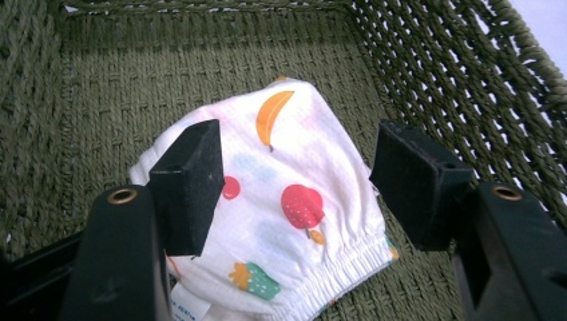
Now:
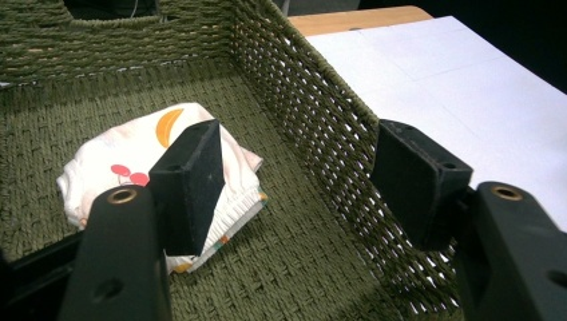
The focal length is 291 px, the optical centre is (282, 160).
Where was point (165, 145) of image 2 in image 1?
[265, 141]
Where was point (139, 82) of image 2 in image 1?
[233, 32]
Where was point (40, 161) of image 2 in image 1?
[109, 130]
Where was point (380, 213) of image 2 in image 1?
out of view
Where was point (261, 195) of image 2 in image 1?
[392, 254]
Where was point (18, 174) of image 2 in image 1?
[82, 144]
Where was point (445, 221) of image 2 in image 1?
on the gripper
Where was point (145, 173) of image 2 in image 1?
[237, 178]
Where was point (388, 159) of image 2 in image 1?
on the gripper
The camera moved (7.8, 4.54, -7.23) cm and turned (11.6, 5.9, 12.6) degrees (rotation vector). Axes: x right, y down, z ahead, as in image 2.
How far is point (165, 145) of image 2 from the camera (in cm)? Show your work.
Match in image 1: (265, 141)
Lens distortion: small
With the camera's turn undone = (265, 141) rotated by (-11.6, -5.9, -12.6) degrees = (237, 208)
Shift in x = 237 - 165 = 72 px
Pixels from centre = 237 - 282 = -45 px
Depth = (focal length * move right - pixels from centre * move ahead) / shift = (291 * 7.8 - (-45) * (-7.23)) / 72 = (2269.8 - 325.35) / 72 = 1944.45 / 72 = 27.0 cm
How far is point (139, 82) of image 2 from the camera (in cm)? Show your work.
Match in image 1: (233, 32)
Lens distortion: small
With the camera's turn undone = (233, 32) rotated by (-11.6, -5.9, -12.6) degrees = (186, 111)
Shift in x = 186 - 139 = 47 px
Pixels from centre = 186 - 282 = -96 px
Depth = (focal length * move right - pixels from centre * move ahead) / shift = (291 * 7.8 - (-96) * (-7.23)) / 47 = (2269.8 - 694.08) / 47 = 1575.72 / 47 = 33.5 cm
